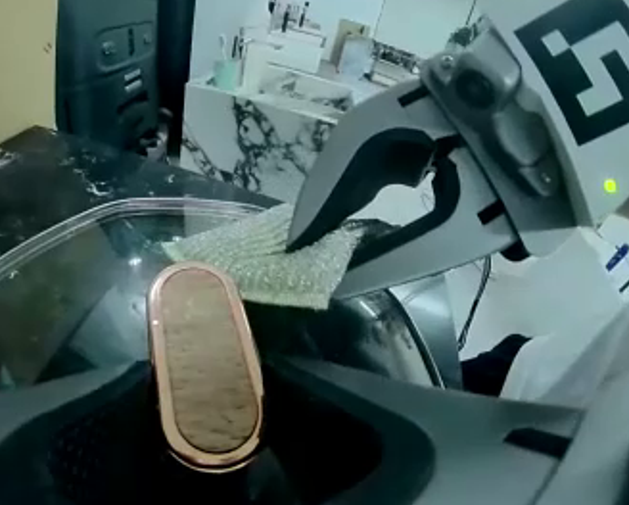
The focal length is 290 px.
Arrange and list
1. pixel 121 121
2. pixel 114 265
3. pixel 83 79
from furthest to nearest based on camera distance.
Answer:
pixel 121 121 > pixel 83 79 > pixel 114 265

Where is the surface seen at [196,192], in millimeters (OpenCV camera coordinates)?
(-104, -54, 244)

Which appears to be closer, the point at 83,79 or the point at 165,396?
the point at 165,396

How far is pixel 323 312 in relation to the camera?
20.4 centimetres

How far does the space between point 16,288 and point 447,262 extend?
9.72 inches

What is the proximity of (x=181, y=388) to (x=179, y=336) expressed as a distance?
0.02 meters

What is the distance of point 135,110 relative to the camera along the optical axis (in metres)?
0.82

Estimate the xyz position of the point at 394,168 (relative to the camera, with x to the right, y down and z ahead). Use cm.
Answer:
(4.9, -4.9, 17.8)

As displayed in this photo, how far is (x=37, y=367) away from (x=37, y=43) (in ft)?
1.15

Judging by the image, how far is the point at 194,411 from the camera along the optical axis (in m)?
0.08

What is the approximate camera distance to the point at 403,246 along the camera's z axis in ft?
0.48

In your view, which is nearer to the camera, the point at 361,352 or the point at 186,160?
the point at 361,352

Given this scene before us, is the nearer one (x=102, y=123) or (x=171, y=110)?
(x=102, y=123)

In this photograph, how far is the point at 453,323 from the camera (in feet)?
0.84

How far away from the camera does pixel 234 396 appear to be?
95 millimetres

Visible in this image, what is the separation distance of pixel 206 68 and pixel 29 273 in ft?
3.90

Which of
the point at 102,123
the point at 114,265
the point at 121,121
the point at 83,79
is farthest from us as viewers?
the point at 121,121

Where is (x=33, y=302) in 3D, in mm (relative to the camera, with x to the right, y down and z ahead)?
(-166, 37, 121)

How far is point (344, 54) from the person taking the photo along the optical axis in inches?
204.79

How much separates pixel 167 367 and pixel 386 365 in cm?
14.8

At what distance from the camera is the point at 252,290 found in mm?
122

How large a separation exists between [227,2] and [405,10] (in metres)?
5.77

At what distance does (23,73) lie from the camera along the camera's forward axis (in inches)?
6.95
